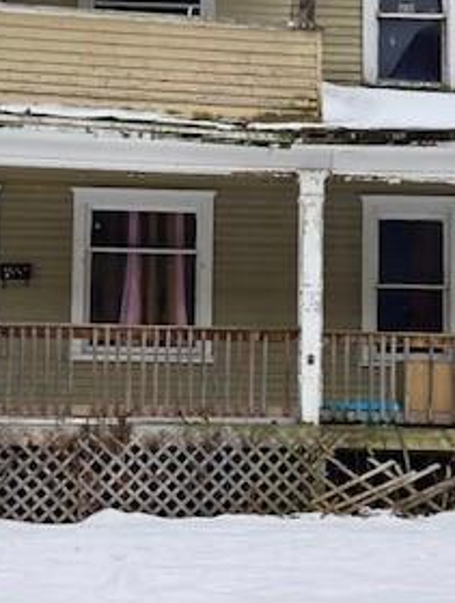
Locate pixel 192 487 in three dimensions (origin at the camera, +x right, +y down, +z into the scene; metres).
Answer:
(-0.32, 1.71, 13.90)

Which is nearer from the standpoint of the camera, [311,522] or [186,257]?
[311,522]

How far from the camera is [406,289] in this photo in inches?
663

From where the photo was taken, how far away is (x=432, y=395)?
14121mm

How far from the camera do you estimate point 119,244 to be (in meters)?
16.7

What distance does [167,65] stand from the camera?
14.0 meters

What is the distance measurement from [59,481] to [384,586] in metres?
4.99

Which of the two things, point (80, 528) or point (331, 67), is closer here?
point (80, 528)

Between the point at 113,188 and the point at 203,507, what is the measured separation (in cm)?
434

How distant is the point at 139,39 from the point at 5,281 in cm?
382

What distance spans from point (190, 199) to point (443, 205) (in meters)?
2.88

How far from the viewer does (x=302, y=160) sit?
13892mm

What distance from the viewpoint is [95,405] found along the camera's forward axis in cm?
1416

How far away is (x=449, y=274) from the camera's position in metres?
16.8

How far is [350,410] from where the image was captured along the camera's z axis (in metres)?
14.3

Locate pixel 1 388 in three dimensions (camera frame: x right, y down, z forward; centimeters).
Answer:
(-245, 94, 1628)

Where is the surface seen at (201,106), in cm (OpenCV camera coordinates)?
(-25, -184, 1393)

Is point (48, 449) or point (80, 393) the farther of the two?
point (80, 393)

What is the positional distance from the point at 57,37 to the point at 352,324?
5.00 meters

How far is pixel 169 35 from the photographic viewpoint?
14.0 metres

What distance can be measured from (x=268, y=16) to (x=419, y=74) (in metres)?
1.82
